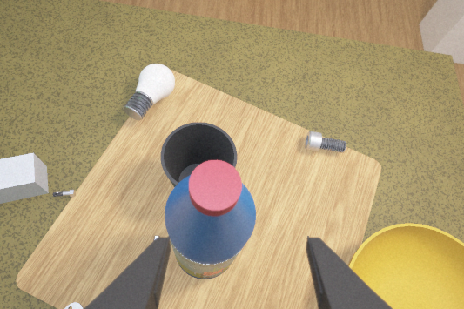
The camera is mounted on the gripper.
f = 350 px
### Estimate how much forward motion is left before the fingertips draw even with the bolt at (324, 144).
Still 26.2 centimeters.

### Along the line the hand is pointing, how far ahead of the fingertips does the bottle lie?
4.9 centimeters or so.

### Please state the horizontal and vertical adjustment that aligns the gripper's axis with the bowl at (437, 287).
Move 21.6 centimeters right and 20.8 centimeters down to align with the bowl.

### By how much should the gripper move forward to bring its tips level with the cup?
22.2 centimeters from the fingertips.

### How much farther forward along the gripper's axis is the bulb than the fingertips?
Approx. 27.9 centimeters.

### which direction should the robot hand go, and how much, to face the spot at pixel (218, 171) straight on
Translate 1.2 centimeters left and 0.4 centimeters up.

